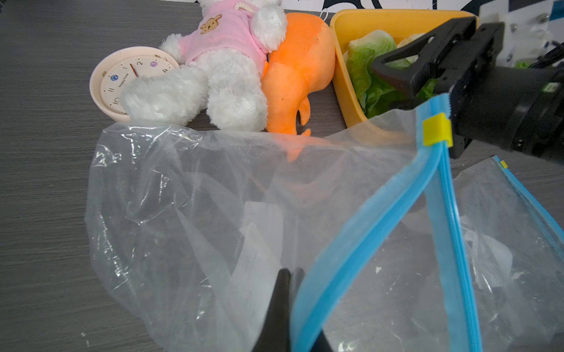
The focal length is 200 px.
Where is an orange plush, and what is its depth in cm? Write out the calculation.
Location: (300, 67)
Opposite edges: (280, 133), (316, 16)
Size in pixels = sqrt((316 - 280)^2 + (133 - 16)^2) = 122 px
Real size ≈ 17.5 cm
Depth = focal length * real size / size in pixels = 200 * 17.5 / 122 = 28.7 cm
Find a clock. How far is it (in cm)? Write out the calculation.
Location: (136, 61)
Opposite edges: (99, 108), (154, 48)
Size in pixels = sqrt((154 - 99)^2 + (108 - 48)^2) = 81 px
Real size ≈ 11.7 cm
Depth = focal length * real size / size in pixels = 200 * 11.7 / 81 = 28.9 cm
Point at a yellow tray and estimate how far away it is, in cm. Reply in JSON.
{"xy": [353, 23], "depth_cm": 37.3}
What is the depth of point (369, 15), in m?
0.37
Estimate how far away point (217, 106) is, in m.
0.21
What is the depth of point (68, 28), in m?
0.34
